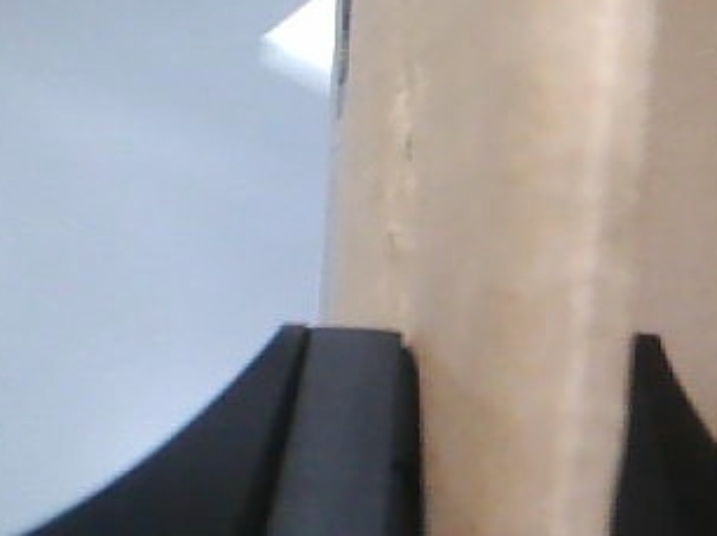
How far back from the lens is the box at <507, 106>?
91mm

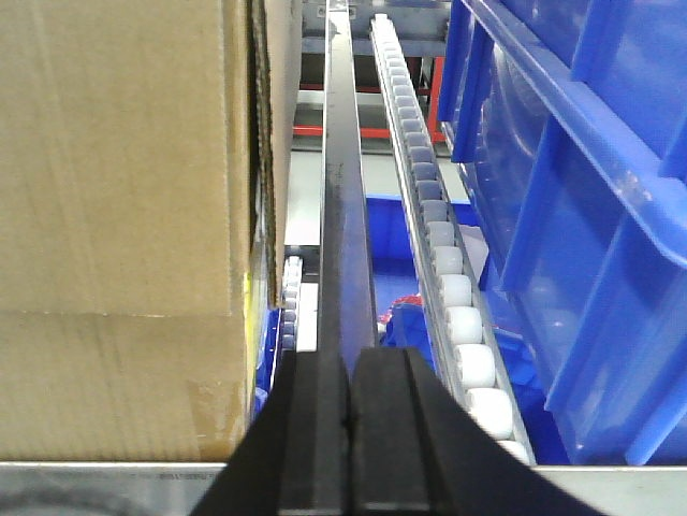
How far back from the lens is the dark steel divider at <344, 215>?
410mm

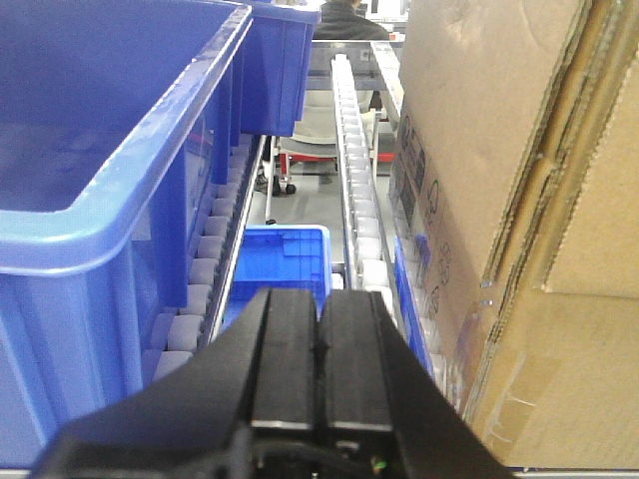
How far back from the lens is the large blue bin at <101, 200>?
168mm

